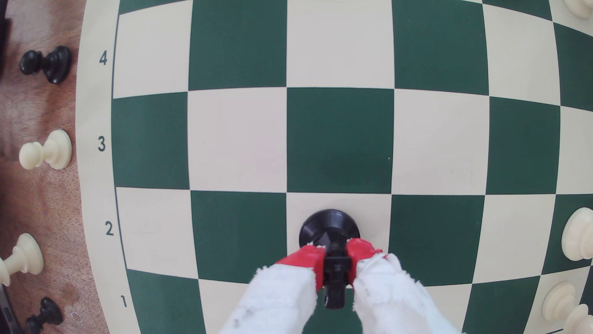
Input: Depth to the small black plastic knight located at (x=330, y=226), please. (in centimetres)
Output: 12.8
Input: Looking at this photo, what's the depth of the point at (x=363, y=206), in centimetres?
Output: 13.4
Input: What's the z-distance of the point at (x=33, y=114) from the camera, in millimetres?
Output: 140
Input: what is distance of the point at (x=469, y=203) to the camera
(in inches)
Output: 5.2
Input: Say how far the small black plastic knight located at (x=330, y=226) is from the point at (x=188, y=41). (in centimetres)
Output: 8.6
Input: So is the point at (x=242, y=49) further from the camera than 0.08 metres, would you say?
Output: yes
